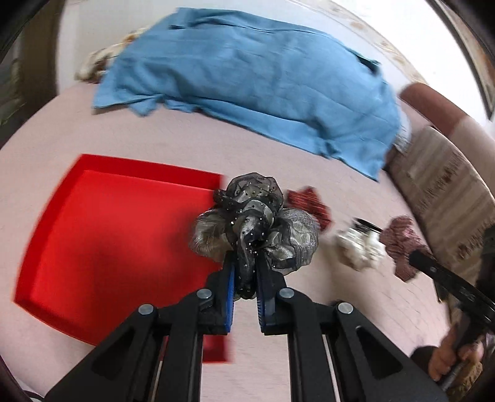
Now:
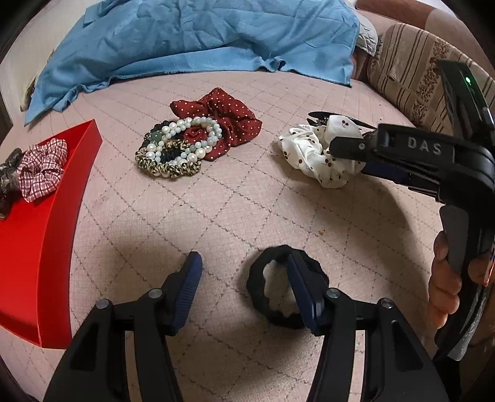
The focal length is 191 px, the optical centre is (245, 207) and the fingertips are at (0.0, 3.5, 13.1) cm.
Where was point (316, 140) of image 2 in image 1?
[364, 245]
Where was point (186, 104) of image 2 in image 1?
[298, 198]
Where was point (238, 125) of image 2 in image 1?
[322, 223]
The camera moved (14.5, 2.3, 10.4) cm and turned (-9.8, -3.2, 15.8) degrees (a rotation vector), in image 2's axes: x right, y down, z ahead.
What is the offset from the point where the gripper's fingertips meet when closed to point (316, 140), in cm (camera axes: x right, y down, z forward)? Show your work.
Same point in image 1: (364, 245)
Lens distortion: too large to triangulate
Estimated depth: about 16.5 cm
Right of the camera: about 6.8 cm
Down from the camera: about -6.4 cm
Offset = (right, down, depth) - fingertips = (6.8, -6.4, 16.5) - (0.0, 3.5, 13.1) = (6.8, -9.9, 3.4) cm
Would closing now pinch that exact spot? no
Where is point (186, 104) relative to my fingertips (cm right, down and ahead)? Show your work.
Same point in image 1: (298, 198)
Lens distortion: too large to triangulate
Estimated depth: about 17.0 cm
Right of the camera: about -6.2 cm
Down from the camera: about -10.8 cm
Offset = (right, down, depth) - fingertips = (-6.2, -10.8, 17.0) - (0.0, 3.5, 13.1) = (-6.2, -14.3, 3.9) cm
Would closing now pinch that exact spot? no
